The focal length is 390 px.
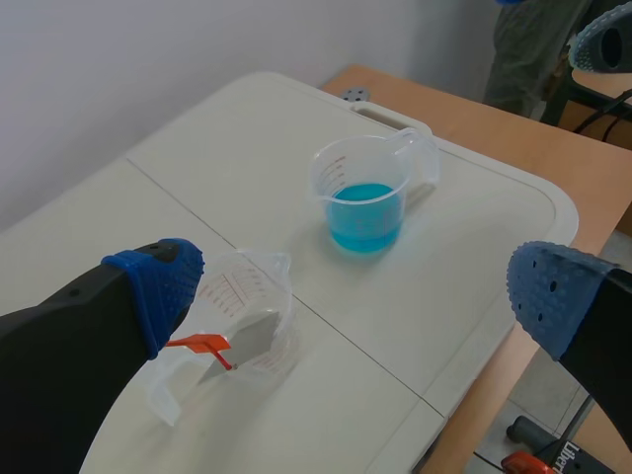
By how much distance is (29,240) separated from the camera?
0.501 meters

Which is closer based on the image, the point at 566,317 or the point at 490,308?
the point at 566,317

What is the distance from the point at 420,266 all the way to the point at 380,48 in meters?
0.962

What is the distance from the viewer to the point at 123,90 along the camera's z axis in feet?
2.215

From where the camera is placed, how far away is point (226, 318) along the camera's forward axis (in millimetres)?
339

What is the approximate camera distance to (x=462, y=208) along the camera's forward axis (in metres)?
0.413

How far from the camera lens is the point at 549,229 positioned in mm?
378

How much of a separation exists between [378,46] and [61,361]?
4.021 feet

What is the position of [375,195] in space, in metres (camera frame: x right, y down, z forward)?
(0.060, -0.053, 0.416)

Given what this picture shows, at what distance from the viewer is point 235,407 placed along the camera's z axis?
32.6 centimetres

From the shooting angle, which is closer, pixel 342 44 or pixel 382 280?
pixel 382 280

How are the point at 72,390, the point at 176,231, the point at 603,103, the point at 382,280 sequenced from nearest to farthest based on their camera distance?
the point at 72,390 → the point at 382,280 → the point at 176,231 → the point at 603,103

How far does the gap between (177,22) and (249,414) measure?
0.681m

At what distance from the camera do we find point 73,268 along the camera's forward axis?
459mm

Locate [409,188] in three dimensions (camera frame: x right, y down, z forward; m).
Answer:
(0.103, -0.065, 0.445)

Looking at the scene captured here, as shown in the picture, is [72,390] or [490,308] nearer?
[72,390]

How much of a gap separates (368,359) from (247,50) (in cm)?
73.2

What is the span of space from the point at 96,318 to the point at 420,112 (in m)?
0.904

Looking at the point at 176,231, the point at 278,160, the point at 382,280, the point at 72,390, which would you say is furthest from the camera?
the point at 278,160

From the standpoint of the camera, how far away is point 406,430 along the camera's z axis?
292mm

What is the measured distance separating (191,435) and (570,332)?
0.315 m

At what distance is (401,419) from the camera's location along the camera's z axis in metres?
0.298

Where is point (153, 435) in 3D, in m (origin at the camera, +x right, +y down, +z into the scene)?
(-0.139, 0.161, 0.322)
